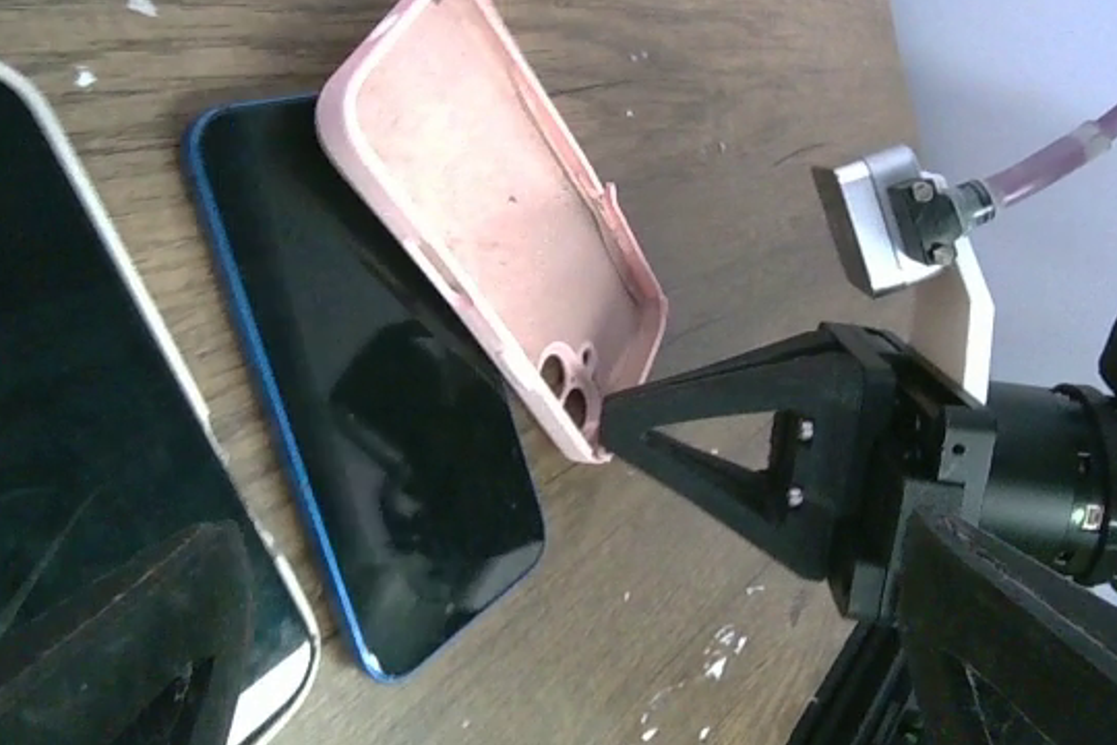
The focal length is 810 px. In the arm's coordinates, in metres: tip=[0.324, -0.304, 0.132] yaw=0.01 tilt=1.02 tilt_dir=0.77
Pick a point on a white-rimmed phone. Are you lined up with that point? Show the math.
White-rimmed phone: pixel (56, 450)
Spot straight below the gripper: (173, 511)
Offset right in the picture ≈ -0.023 m
Offset up in the picture ≈ 0.013 m
Picture right, in the arm's axes = (cos(yaw), sin(yaw)) = (cos(0.01), sin(0.01)) = (1.000, 0.010)
Picture up, in the arm's axes = (-sin(yaw), cos(yaw)) = (-0.010, 1.000)
Move = offset right × picture right + offset up × picture up = -0.023 × (1.000, 0.010) + 0.013 × (-0.010, 1.000) = (-0.023, 0.013) m
Target = tip + move = (0.324, -0.304) + (-0.023, 0.013) = (0.301, -0.291) m
Distance to move = √((-0.023)² + 0.013²) = 0.026 m
Lined up (within 0.02 m)? 0.026 ≥ 0.02, so no
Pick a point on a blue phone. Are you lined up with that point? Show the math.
Blue phone: pixel (387, 408)
Spot straight below the gripper: (173, 511)
Offset right in the picture ≈ 0.055 m
Offset up in the picture ≈ 0.021 m
Picture right, in the arm's axes = (cos(yaw), sin(yaw)) = (cos(0.01), sin(0.01)) = (1.000, 0.010)
Picture up, in the arm's axes = (-sin(yaw), cos(yaw)) = (-0.010, 1.000)
Move = offset right × picture right + offset up × picture up = 0.055 × (1.000, 0.010) + 0.021 × (-0.010, 1.000) = (0.055, 0.022) m
Target = tip + move = (0.324, -0.304) + (0.055, 0.022) = (0.379, -0.282) m
Distance to move = √(0.055² + 0.022²) = 0.059 m
Lined up (within 0.02 m)? 0.059 ≥ 0.02, so no
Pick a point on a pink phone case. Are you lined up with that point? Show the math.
Pink phone case: pixel (439, 121)
Spot straight below the gripper: (173, 511)
Offset right in the picture ≈ 0.064 m
Offset up in the picture ≈ 0.101 m
Picture right, in the arm's axes = (cos(yaw), sin(yaw)) = (cos(0.01), sin(0.01)) = (1.000, 0.010)
Picture up, in the arm's axes = (-sin(yaw), cos(yaw)) = (-0.010, 1.000)
Move = offset right × picture right + offset up × picture up = 0.064 × (1.000, 0.010) + 0.101 × (-0.010, 1.000) = (0.063, 0.102) m
Target = tip + move = (0.324, -0.304) + (0.063, 0.102) = (0.387, -0.202) m
Distance to move = √(0.063² + 0.102²) = 0.120 m
Lined up (within 0.02 m)? 0.120 ≥ 0.02, so no
